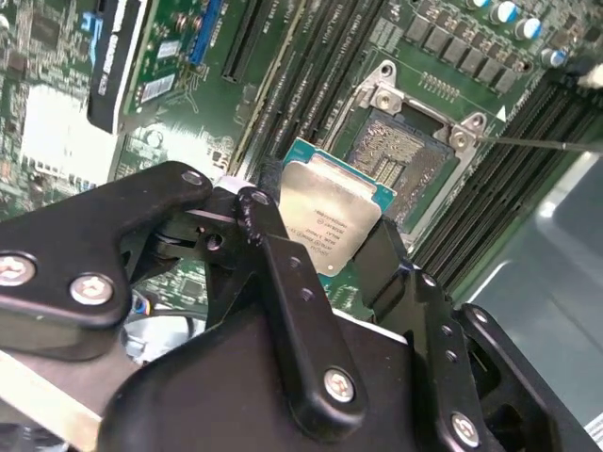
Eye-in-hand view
Operator: Quick one: how much further out is point column 201, row 279 than point column 308, row 303?
Robot: 16.7 cm
Operator: Work out which of point column 229, row 203 and point column 119, row 175 is closer to the camera.
Robot: point column 229, row 203
Operator: Give me the range from the camera to point column 521, row 335.
Robot: 19.8 cm
Operator: How far is point column 128, row 181 located from point column 201, row 279?
Robot: 16.1 cm
Operator: Does point column 128, row 181 or point column 44, row 45 sit farther from the camera?
Robot: point column 44, row 45
